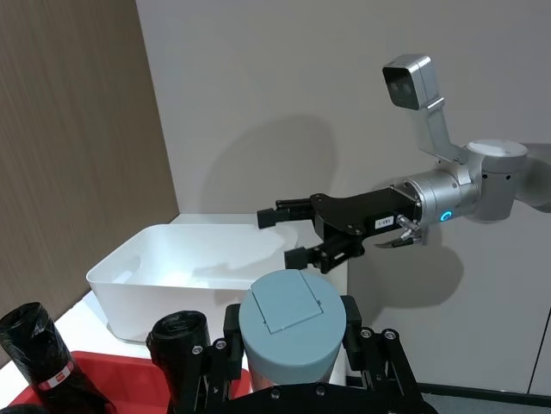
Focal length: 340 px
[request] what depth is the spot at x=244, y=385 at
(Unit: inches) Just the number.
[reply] 13.5
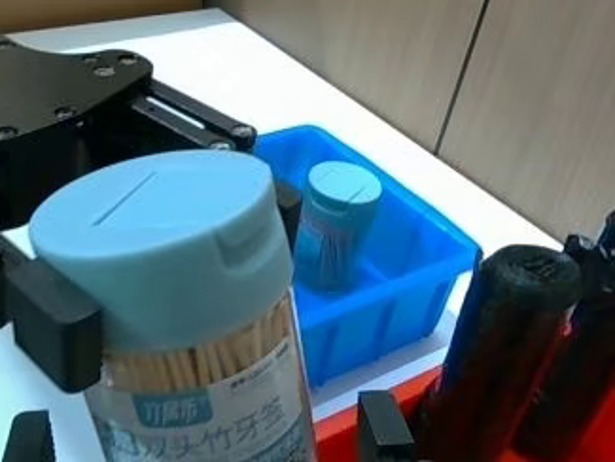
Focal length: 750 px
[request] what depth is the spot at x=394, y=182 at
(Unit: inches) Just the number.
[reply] 20.8
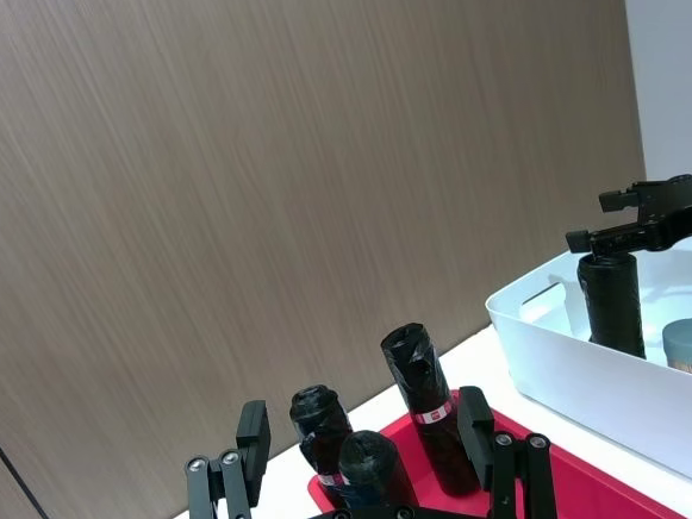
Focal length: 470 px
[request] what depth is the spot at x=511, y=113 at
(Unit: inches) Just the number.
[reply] 26.5
